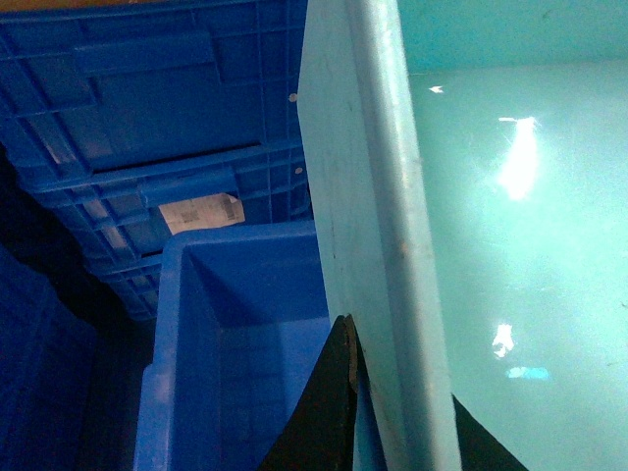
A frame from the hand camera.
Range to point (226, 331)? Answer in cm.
45.9 centimetres
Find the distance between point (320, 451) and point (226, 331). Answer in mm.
419 millimetres
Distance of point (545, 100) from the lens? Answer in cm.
17.3 centimetres
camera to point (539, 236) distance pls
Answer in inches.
6.5 inches
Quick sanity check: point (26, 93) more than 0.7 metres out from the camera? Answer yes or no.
no
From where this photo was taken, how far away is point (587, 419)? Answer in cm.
15.5 centimetres
